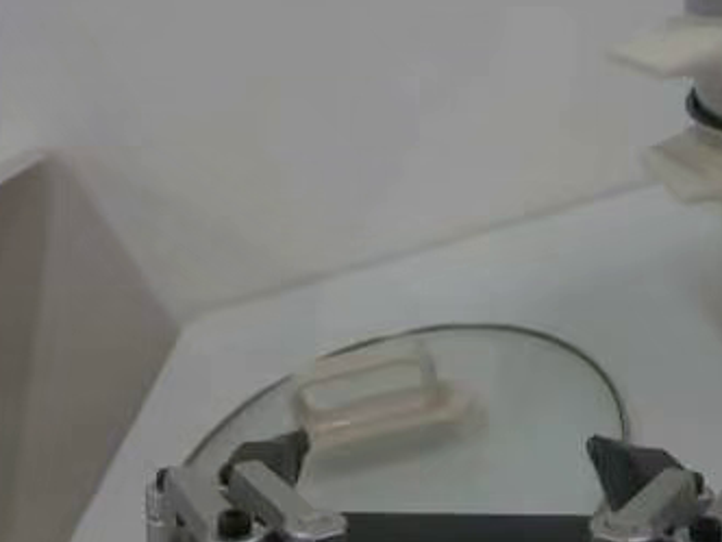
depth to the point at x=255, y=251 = 0.709 m
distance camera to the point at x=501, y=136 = 0.656 m
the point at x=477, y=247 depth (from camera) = 0.662 m
